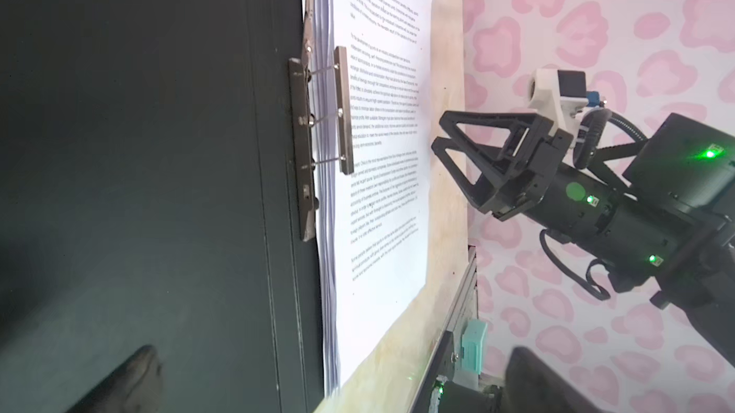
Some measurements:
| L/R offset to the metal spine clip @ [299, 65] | Left by 1.6 centimeters. |
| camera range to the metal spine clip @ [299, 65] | 20.0 centimeters. |
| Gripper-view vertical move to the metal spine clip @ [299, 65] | Up. |
